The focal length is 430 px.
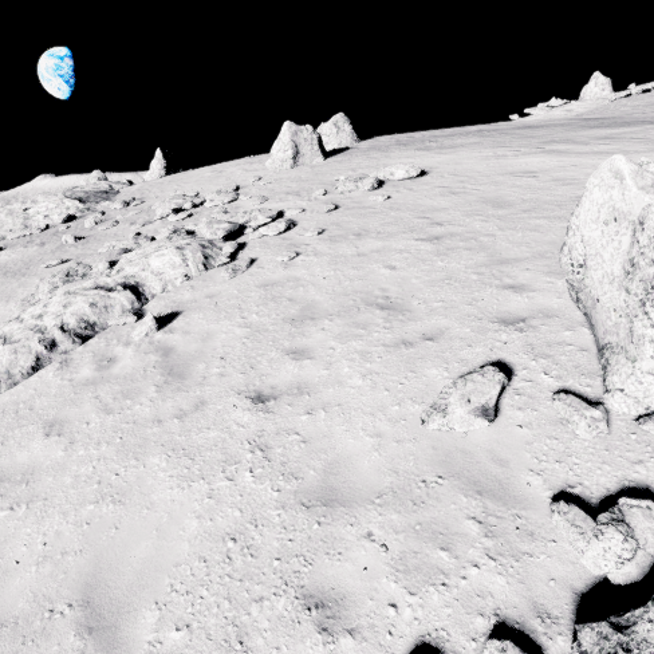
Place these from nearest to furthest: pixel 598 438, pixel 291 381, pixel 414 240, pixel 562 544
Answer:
pixel 562 544, pixel 598 438, pixel 291 381, pixel 414 240

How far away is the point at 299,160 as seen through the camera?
2397cm

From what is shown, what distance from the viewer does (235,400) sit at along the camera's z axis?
697 cm

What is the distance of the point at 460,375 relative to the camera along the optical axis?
6146mm

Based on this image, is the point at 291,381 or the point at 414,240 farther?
the point at 414,240

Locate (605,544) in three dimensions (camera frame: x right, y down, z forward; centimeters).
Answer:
(247, 193, 360)

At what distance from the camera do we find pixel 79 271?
1366 cm

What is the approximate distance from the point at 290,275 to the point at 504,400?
644 cm

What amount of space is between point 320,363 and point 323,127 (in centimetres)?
2600

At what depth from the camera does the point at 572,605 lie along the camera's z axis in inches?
138

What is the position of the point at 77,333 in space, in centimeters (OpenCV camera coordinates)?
(-552, 14, 1006)

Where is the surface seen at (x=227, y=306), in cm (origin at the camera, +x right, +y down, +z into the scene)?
(-222, -47, 995)

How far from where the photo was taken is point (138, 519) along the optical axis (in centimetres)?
549

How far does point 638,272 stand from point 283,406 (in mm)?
4955

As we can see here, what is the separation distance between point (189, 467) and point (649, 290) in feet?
19.9

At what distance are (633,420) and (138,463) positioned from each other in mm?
6520

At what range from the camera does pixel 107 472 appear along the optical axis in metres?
6.32

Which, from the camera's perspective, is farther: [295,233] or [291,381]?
[295,233]

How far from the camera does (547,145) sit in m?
17.3

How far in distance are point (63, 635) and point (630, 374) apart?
672cm

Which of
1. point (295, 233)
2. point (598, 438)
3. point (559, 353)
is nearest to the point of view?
point (598, 438)

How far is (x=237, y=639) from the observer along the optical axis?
403cm

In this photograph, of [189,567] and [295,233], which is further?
[295,233]
